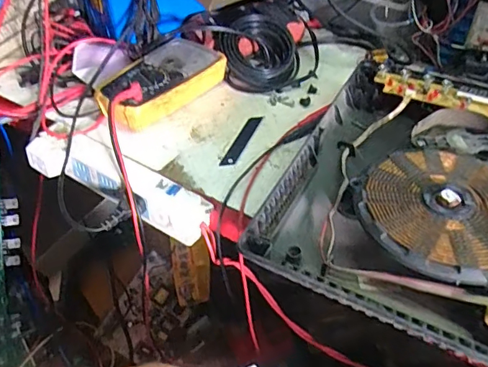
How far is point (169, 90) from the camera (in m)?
0.549
